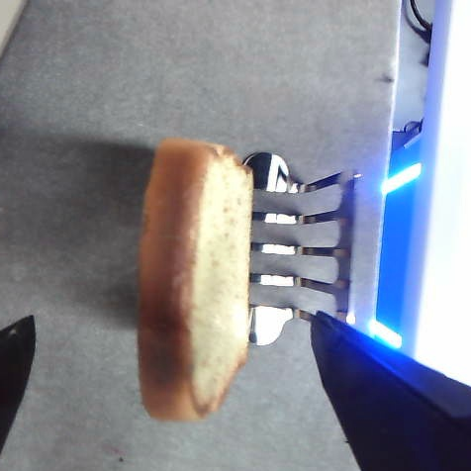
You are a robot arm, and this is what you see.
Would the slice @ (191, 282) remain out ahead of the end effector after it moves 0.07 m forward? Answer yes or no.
No.
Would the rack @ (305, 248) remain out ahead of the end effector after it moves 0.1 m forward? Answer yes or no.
Yes.
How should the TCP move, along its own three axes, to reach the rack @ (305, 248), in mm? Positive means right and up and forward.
(79, -31, 149)
